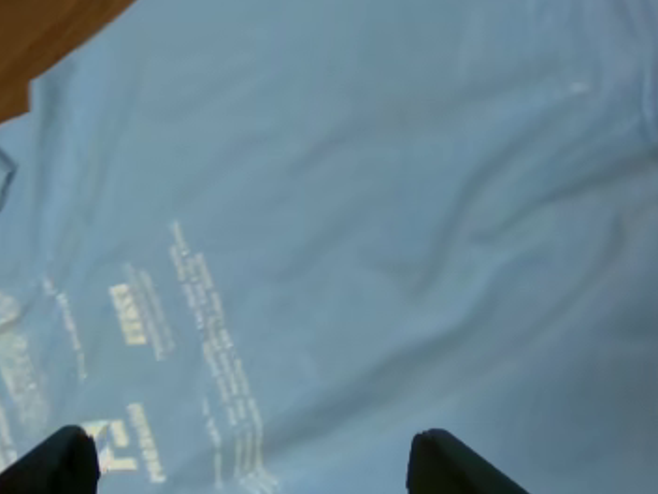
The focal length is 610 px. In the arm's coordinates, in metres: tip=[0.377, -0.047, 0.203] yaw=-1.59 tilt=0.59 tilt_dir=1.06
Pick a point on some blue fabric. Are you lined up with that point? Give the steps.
Blue fabric: pixel (328, 231)
Where the gripper would land: (490, 249)
Error right in the picture ≈ -0.081 m
Error up in the picture ≈ 0.001 m
Picture right, in the arm's axes = (cos(yaw), sin(yaw)) = (cos(-1.59), sin(-1.59)) = (-0.019, -1.000)
Picture up, in the arm's axes = (-sin(yaw), cos(yaw)) = (1.000, -0.019)
Move = error right × picture right + error up × picture up = -0.081 × (-0.019, -1.000) + 0.001 × (1.000, -0.019) = (0.003, 0.081) m
New position = tip + move = (0.377, -0.047) + (0.003, 0.081) = (0.380, 0.034) m
Length of the move = √(0.003² + 0.081²) = 0.081 m
Lined up (within 0.02 m)? 0.081 ≥ 0.02, so no
